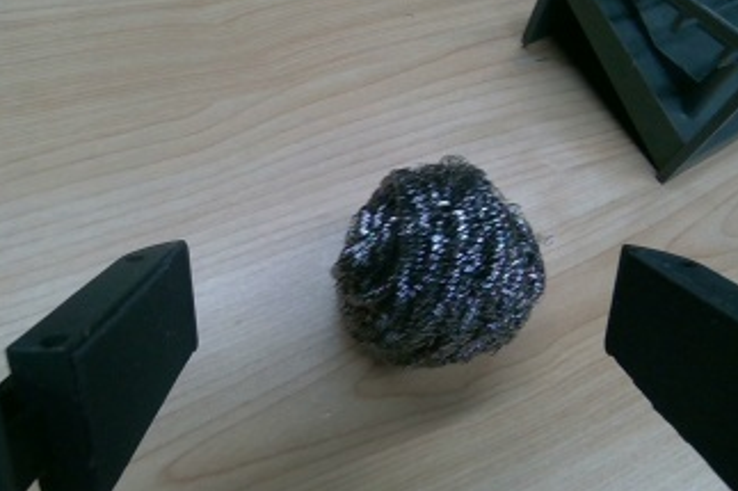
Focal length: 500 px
Tell me how far into the scene the scourer sits, measured from the camera.
Answer: The scourer sits 123 mm from the camera.
Any idea how wide the scourer is?
Answer: From the image, the width of the scourer is estimated at 56 mm.
